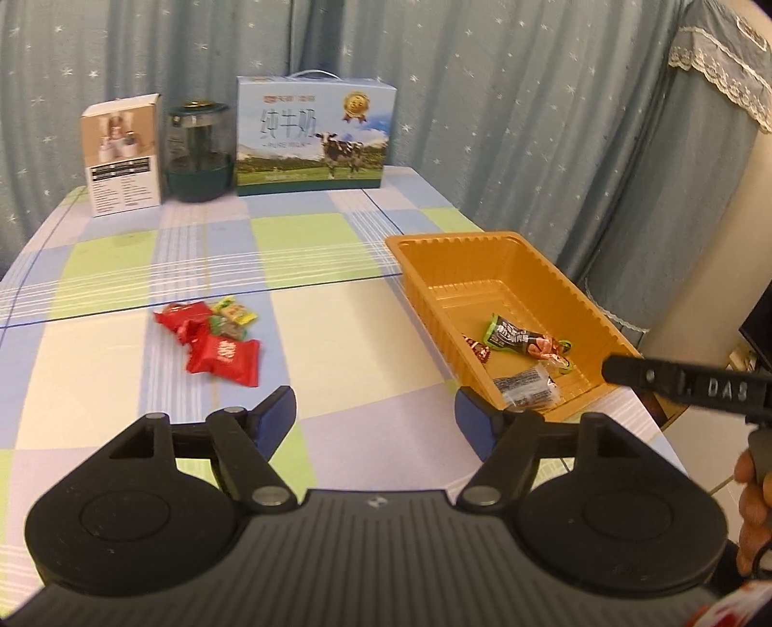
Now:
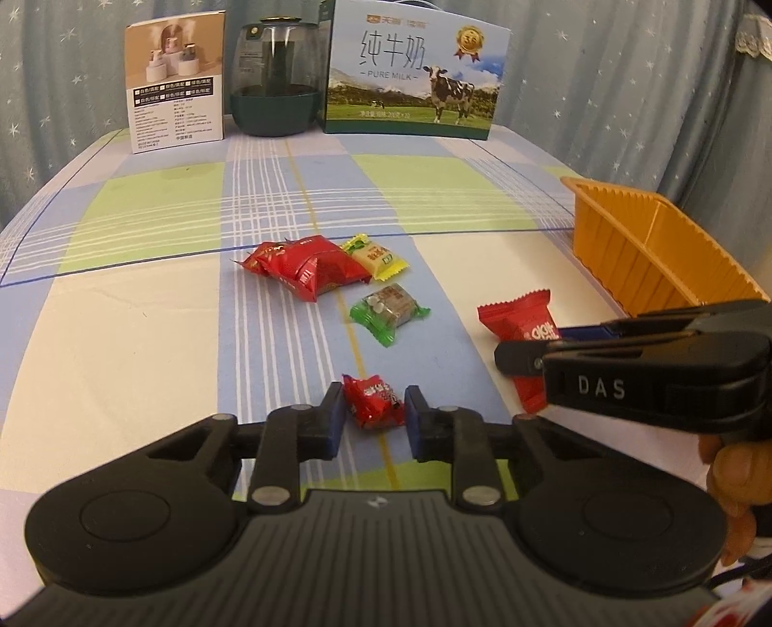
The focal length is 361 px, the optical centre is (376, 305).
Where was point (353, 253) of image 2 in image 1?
[220, 311]
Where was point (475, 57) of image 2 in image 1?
[362, 118]
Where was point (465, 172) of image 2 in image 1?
[339, 228]
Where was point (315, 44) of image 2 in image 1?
[225, 126]
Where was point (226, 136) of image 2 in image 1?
[162, 202]
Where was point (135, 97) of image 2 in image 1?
[92, 173]
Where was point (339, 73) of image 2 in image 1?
[245, 148]
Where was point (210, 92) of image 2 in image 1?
[148, 169]
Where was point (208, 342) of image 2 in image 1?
[137, 366]
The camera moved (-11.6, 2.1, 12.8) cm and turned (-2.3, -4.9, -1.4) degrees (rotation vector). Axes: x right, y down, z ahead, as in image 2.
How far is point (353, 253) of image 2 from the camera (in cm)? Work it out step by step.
Same point in image 1: (220, 311)
Lens distortion: too large to triangulate
Estimated depth ≈ 24.6 cm
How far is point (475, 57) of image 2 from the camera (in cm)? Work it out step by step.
Same point in image 1: (362, 118)
Lens distortion: too large to triangulate
Estimated depth ≈ 43.1 cm
